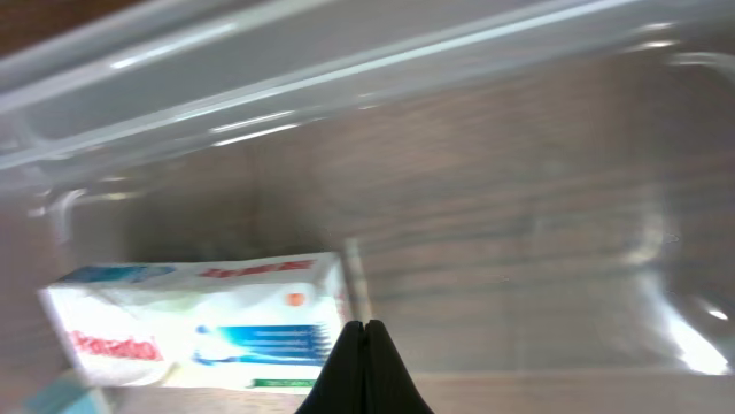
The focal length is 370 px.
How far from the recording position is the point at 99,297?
0.476 ft

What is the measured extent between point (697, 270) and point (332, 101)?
0.134 m

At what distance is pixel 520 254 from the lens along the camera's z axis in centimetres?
13.2

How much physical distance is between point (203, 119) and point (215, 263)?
59 millimetres

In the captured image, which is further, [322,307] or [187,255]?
[187,255]

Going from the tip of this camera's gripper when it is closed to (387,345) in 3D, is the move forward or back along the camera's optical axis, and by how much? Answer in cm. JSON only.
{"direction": "back", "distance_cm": 1.7}

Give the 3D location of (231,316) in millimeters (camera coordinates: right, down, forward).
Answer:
(-48, 38, 131)

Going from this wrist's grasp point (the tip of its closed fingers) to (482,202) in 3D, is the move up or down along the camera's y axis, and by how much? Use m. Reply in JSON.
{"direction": "up", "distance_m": 0.035}

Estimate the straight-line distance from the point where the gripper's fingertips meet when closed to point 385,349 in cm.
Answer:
2.0

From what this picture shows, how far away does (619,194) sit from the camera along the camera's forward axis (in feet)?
0.390

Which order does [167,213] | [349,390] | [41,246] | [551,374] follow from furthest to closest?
[41,246], [167,213], [551,374], [349,390]

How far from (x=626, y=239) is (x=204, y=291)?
0.475 ft

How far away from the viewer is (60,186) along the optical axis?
0.179 m

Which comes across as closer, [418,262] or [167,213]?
[418,262]

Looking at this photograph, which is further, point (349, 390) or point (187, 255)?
point (187, 255)

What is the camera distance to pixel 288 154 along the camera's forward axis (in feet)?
0.472

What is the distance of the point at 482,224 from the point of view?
0.435 ft

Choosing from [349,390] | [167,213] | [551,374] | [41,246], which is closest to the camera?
[349,390]

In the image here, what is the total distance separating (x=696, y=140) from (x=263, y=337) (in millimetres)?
151

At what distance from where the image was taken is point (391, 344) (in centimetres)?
8.0

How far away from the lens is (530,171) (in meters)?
0.124

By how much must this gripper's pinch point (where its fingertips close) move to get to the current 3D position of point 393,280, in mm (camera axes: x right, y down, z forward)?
(11, -5, 52)

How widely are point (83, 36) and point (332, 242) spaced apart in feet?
0.440

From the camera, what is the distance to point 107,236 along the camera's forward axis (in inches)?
7.08

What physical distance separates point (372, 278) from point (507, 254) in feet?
0.170

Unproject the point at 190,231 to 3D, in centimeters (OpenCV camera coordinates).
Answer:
(-8.0, 1.1, 16.6)

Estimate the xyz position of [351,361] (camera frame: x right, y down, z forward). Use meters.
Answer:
(-0.003, 0.030, 0.072)
